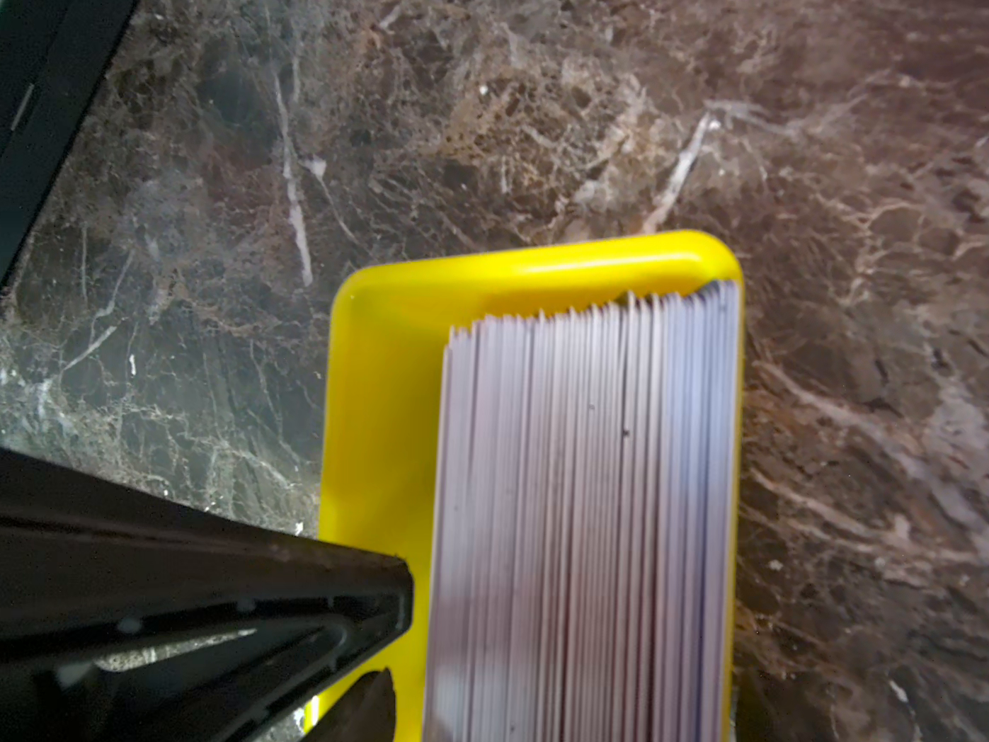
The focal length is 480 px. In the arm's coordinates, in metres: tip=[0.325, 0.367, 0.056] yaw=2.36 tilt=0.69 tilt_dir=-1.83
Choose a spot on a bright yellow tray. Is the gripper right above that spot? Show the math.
Bright yellow tray: at (398, 304)
Where the gripper would land: (557, 698)
Gap right in the picture ≈ -0.041 m
Gap up in the picture ≈ 0.080 m
Picture right, in the arm's axes = (cos(yaw), sin(yaw)) = (cos(2.36), sin(2.36)) = (-0.710, 0.704)
Picture up, in the arm's axes = (-sin(yaw), cos(yaw)) = (-0.704, -0.710)
Move = gap right × picture right + gap up × picture up = -0.041 × (-0.710, 0.704) + 0.080 × (-0.704, -0.710) = (-0.027, -0.086) m
Target = tip + move = (0.325, 0.367) + (-0.027, -0.086) = (0.298, 0.281) m
Length of the move = √((-0.027)² + (-0.086)²) = 0.090 m
Lined up (within 0.02 m)? 0.090 ≥ 0.02, so no
